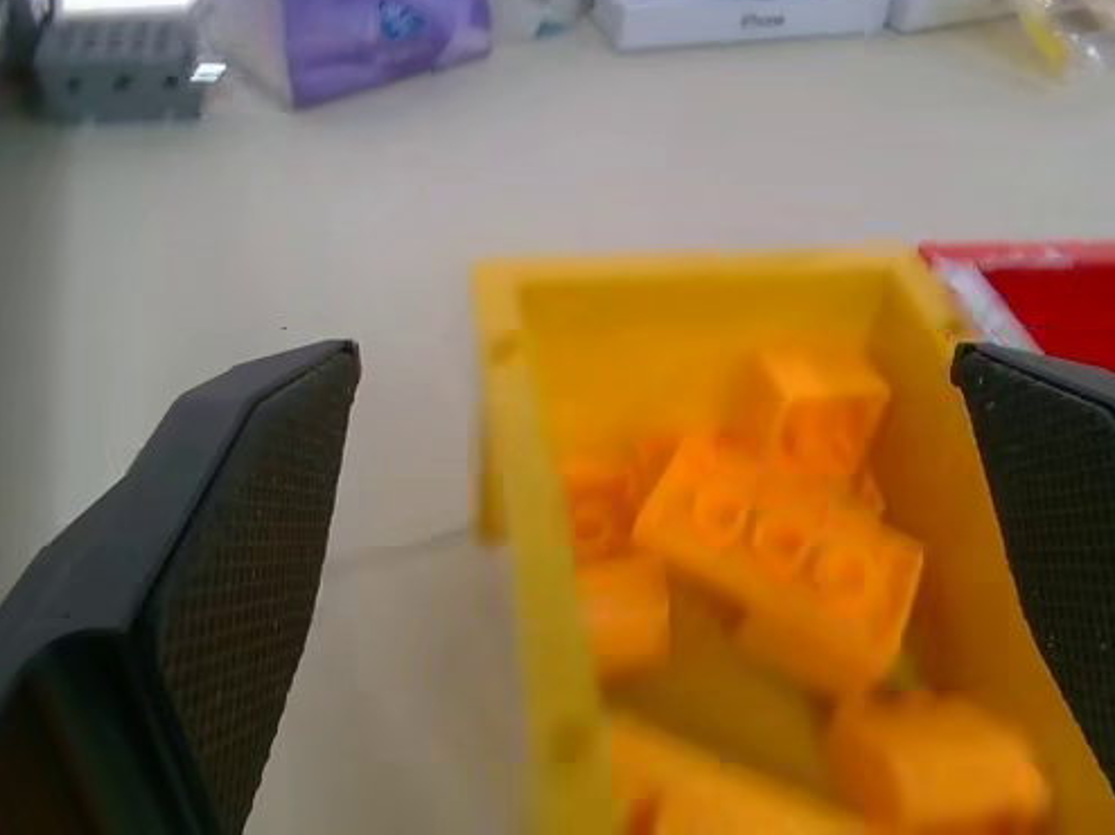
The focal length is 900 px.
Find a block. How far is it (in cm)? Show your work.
Position in the image: (624, 592)
Edges: (617, 558), (640, 671)
Apparent span = sqrt((640 - 617)^2 + (671 - 558)^2) = 115 px
Physical span ≈ 2.6 cm
Depth = focal length * physical span / apparent span = 900 * 2.6 / 115 = 20.3 cm
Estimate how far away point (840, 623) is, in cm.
20.0
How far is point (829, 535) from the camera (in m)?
0.21
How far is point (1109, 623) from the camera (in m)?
0.07
